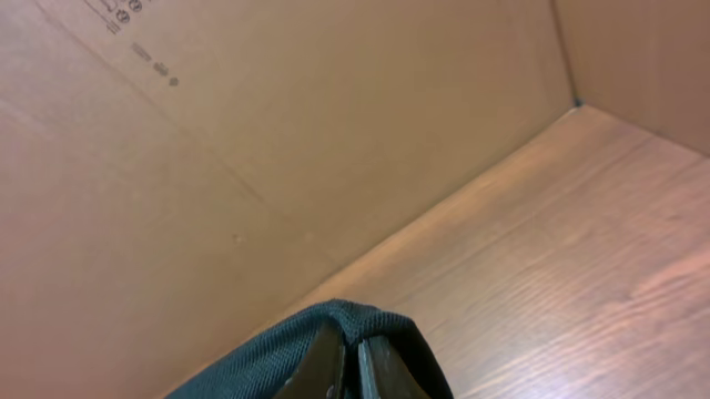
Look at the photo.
What's the depth to the point at (372, 325)? In inches, please. -> ~3.1 inches
What depth does the camera see the point at (700, 88) at? In inches, please. -> ~20.4 inches
At what distance from the camera does the point at (336, 152) appear? In inches, please. -> ~28.0 inches
Find the depth of the point at (33, 346). In inches, please. -> ~29.9 inches
Checking: how far is the point at (500, 252) from my camera right now? In inches, please. -> ~26.9 inches
